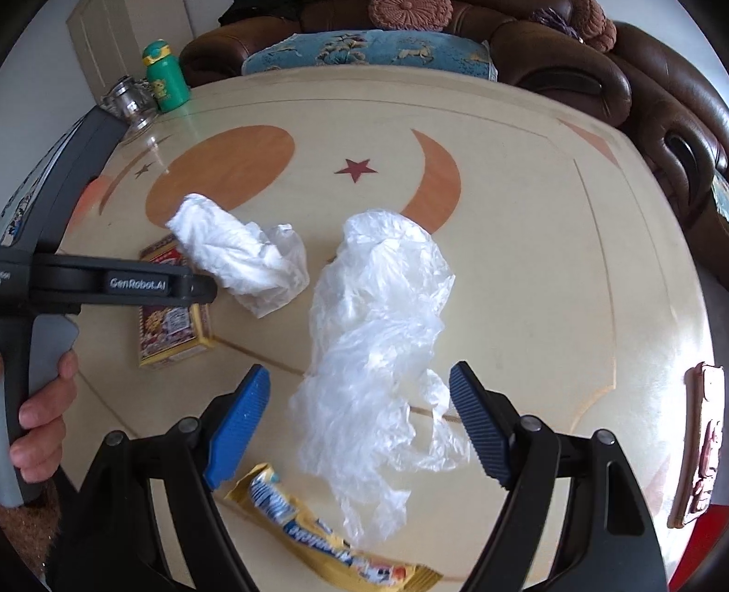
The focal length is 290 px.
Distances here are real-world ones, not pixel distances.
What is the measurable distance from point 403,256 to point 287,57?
1.078m

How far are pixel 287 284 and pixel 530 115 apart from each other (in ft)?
1.375

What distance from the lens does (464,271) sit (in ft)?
0.623

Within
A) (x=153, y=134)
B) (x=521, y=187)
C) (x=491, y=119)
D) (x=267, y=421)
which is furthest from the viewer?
(x=153, y=134)

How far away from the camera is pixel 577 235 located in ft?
0.657

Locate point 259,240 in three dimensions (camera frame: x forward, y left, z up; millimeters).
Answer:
(160, 62, 33)

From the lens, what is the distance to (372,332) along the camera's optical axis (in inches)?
4.90

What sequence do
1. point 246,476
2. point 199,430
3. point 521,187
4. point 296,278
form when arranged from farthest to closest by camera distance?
point 521,187 → point 296,278 → point 246,476 → point 199,430

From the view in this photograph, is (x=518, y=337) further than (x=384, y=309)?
Yes

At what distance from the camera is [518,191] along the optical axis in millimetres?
228

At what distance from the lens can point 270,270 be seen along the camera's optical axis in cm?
16.3

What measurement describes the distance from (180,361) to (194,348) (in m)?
0.026

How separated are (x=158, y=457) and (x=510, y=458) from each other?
101 millimetres

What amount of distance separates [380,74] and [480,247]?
40.7 cm

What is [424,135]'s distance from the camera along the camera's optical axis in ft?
0.907

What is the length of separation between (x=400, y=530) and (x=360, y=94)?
480 mm

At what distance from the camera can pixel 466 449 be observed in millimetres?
136

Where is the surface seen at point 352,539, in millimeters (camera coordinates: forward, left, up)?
(114, 6, -134)

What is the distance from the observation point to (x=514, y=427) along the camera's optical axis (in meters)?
0.071

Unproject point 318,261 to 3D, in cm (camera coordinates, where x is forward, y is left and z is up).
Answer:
(20.2, 3.3, 2.5)

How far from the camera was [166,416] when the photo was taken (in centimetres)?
15.1

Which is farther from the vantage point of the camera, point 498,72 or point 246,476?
point 498,72

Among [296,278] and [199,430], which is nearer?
[199,430]
